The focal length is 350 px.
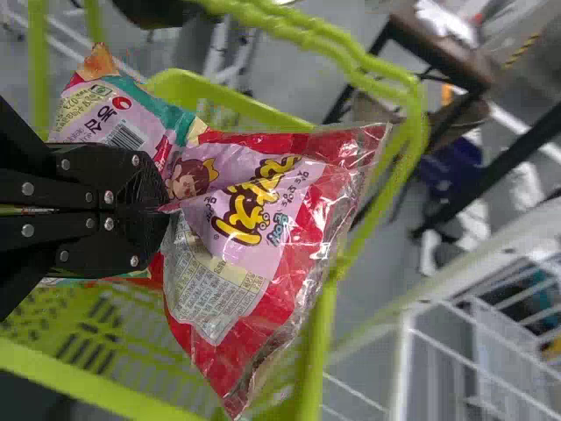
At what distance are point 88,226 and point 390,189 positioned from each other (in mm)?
194

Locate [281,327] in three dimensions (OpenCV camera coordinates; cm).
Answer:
(-0.1, 5.3, 15.3)

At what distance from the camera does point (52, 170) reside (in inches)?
4.58

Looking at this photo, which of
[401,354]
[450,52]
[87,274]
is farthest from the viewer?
[450,52]

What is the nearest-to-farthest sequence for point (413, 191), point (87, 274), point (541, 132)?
point (87, 274)
point (541, 132)
point (413, 191)

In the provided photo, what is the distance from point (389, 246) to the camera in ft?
6.02

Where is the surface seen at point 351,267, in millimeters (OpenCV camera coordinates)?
(315, 282, 1634)

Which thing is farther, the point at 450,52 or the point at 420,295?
the point at 450,52

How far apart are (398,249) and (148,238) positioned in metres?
1.83

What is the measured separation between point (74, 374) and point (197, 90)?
307mm

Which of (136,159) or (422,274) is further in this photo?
(422,274)

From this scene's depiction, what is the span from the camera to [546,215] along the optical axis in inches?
7.54

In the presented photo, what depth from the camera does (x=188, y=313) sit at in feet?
0.54

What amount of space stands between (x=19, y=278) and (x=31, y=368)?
0.11m

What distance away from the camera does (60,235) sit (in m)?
0.11

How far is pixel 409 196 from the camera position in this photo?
85.51 inches

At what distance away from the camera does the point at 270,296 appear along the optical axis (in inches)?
6.02

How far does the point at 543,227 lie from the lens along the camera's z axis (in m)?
0.19

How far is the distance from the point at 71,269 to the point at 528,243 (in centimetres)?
23.0

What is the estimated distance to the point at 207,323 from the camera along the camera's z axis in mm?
162

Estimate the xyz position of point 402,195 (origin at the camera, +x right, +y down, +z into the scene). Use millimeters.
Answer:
(721, -81, 2105)

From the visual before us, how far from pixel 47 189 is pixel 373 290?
1.64m

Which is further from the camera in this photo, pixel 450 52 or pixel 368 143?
pixel 450 52
